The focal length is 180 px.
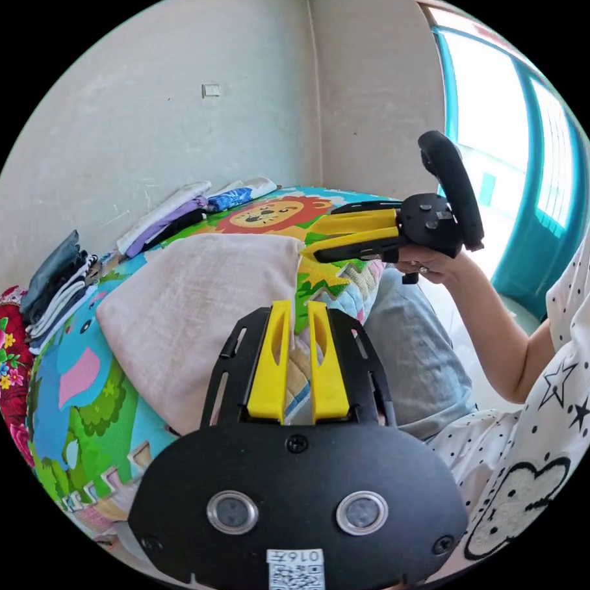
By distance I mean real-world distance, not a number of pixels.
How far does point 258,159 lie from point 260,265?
130.6cm

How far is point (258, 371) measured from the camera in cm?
7.4

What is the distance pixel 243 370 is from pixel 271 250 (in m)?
0.240

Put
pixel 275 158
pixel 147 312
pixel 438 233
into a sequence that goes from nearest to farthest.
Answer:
1. pixel 438 233
2. pixel 147 312
3. pixel 275 158

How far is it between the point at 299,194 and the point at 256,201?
8.34 inches

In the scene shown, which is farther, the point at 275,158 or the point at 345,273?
the point at 275,158

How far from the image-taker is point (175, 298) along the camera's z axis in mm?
251

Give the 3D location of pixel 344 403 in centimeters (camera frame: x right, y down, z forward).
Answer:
(1.8, 4.1, 6.0)

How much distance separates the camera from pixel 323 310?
110mm

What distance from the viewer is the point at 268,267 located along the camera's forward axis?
0.265 metres

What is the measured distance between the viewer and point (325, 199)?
67.1 cm

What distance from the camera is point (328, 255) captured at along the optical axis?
0.167 m

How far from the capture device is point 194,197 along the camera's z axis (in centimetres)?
67.9

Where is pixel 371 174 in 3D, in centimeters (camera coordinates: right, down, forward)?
(68.3, -109.8, 136.2)

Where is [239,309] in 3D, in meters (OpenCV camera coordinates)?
(-0.070, 0.018, 0.224)

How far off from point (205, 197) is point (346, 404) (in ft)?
2.966

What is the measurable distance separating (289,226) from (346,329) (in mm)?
453

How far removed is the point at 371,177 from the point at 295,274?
5.496ft

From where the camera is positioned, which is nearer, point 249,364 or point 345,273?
point 249,364

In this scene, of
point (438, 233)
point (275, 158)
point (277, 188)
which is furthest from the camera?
point (275, 158)

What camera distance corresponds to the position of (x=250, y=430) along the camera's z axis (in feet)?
0.156

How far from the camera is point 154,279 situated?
0.291 meters

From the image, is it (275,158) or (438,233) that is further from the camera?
(275,158)
